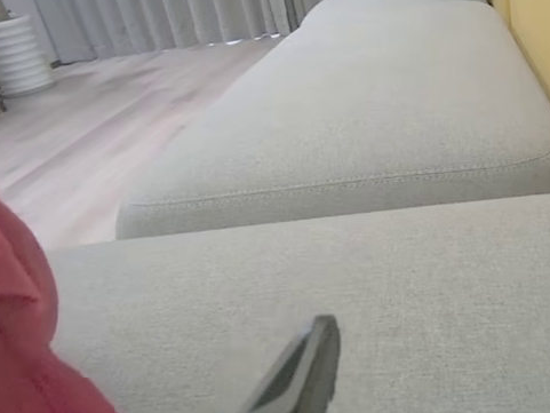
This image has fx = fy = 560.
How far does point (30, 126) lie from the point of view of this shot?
9.4 feet
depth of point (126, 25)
13.7 feet
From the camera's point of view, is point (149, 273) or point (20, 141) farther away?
Point (20, 141)
